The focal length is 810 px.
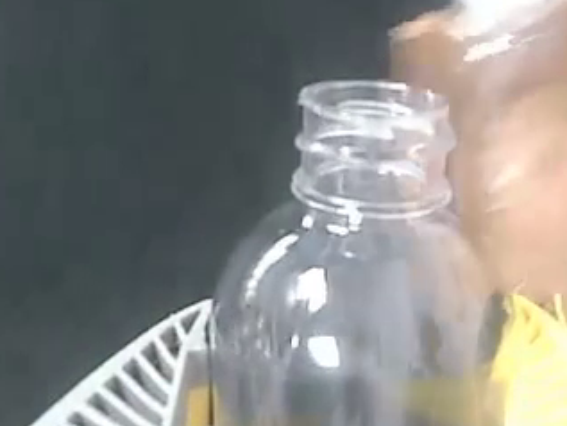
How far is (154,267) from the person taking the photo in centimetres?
33.0

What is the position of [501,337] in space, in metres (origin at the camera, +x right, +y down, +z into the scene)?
(0.031, 0.018, 0.114)

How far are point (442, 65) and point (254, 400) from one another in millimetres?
205

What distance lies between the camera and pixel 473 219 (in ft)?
1.031

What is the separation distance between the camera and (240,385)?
0.112 metres

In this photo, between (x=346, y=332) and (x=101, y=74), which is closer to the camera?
(x=346, y=332)

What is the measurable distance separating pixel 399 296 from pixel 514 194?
222 mm

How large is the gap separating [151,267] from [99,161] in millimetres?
58

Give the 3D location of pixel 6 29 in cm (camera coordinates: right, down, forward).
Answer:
(-13.3, -8.8, 40.0)

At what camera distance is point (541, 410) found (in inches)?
4.02

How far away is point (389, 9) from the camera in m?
0.365

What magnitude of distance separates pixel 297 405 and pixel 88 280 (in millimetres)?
238

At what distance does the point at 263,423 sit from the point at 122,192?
9.82 inches

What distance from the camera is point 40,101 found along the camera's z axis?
1.238ft

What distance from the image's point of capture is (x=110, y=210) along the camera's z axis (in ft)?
1.134

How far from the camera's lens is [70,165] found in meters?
0.359

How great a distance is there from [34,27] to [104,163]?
89 millimetres

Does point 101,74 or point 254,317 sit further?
point 101,74

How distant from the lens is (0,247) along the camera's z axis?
0.348 meters

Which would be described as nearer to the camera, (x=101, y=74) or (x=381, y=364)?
(x=381, y=364)

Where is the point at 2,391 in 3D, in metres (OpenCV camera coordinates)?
(-0.106, 0.067, 0.318)
